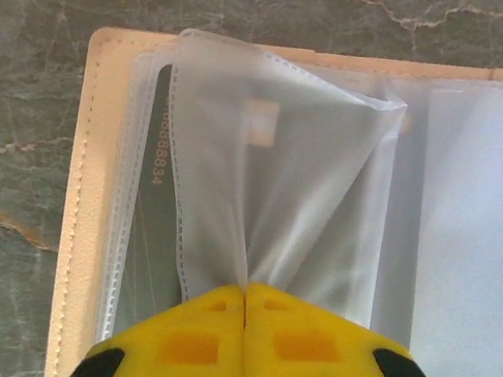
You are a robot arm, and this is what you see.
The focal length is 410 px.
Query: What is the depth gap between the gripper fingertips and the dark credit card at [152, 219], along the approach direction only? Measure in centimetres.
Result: The forward distance from the fingertips along the tool axis to the dark credit card at [152, 219] is 2.0 cm.
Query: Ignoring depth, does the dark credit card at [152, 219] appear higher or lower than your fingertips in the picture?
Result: In the picture, the dark credit card at [152, 219] appears higher than the fingertips.
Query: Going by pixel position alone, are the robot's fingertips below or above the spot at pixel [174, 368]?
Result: The robot's fingertips appear above the spot at pixel [174, 368] in the image.
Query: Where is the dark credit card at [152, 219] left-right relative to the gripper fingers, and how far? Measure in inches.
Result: Laterally, the dark credit card at [152, 219] lies away from the gripper tips by 1.0 in left.
